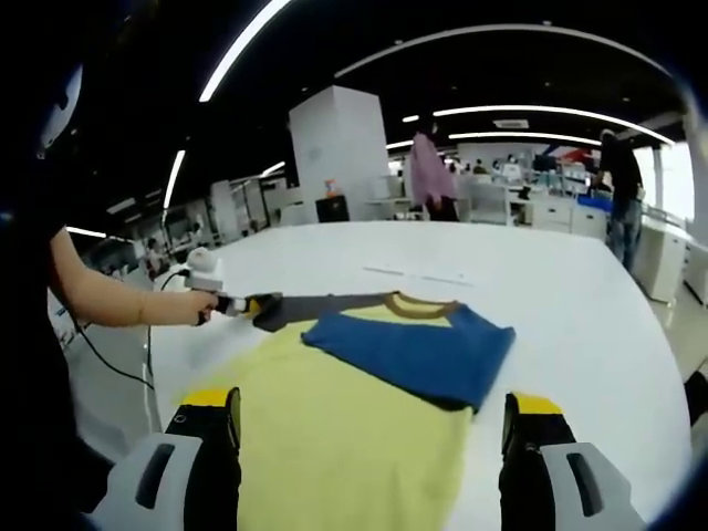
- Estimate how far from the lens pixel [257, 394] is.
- Roughly 0.264 meters.
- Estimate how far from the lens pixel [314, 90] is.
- Roughly 2.421 meters.
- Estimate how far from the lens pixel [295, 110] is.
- Roughly 2.764 meters.
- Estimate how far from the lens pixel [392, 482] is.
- Roughly 0.148 meters.
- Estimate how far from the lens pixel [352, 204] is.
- Roughly 2.956 meters.
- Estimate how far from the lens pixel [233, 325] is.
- Roughly 0.450 meters.
